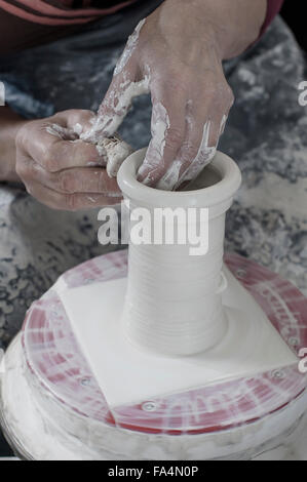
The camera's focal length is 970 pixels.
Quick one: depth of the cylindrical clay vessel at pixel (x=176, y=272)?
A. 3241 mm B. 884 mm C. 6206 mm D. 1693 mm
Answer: B
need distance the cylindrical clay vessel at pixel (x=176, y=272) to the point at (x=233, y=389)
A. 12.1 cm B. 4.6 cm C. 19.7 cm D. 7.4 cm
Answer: A
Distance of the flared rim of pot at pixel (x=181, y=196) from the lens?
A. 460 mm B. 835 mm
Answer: B
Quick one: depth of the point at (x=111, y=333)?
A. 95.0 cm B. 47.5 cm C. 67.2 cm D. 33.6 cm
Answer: A
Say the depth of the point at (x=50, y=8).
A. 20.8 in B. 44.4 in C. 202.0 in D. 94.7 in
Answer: B
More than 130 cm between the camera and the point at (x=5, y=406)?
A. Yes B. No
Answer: B
